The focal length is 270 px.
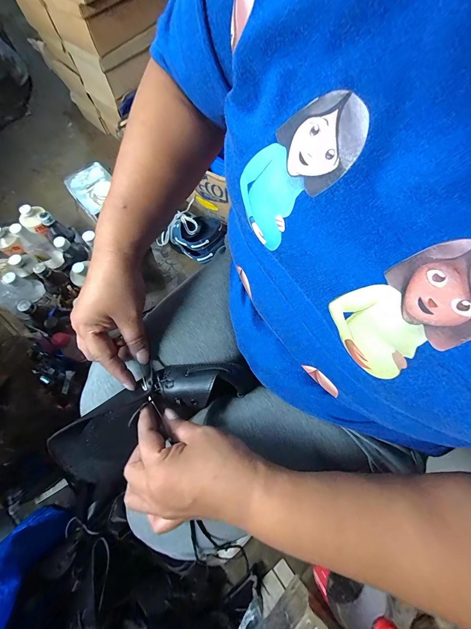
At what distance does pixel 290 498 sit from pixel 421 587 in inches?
3.46

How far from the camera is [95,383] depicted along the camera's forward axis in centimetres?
30.5

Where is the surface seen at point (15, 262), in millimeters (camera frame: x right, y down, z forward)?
(-567, -135, 693)

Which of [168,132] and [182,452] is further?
[168,132]

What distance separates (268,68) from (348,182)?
0.251 ft

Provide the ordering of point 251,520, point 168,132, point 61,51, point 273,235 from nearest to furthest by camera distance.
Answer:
point 273,235
point 251,520
point 168,132
point 61,51

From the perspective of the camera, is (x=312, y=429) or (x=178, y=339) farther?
(x=178, y=339)

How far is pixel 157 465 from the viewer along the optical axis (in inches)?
8.22

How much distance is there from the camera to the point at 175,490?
19.8cm

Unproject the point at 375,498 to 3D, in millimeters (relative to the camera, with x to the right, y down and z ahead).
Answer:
(97, 128, 187)

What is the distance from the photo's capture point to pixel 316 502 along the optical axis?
0.188 m

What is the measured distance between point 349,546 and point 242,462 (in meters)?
0.086

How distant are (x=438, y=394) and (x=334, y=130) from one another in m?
0.140

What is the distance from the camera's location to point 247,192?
0.565 feet

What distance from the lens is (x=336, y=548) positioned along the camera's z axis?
17.9 centimetres

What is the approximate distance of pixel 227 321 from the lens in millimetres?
324

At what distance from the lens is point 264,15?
135 mm

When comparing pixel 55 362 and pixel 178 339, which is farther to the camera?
pixel 55 362

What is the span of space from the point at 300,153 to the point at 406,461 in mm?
304

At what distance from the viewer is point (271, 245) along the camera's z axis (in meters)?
0.173

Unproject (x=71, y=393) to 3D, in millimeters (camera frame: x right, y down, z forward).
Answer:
(-410, 196, 673)

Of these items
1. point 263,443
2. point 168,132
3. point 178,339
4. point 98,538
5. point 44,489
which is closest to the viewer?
point 168,132

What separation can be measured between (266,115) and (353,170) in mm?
58
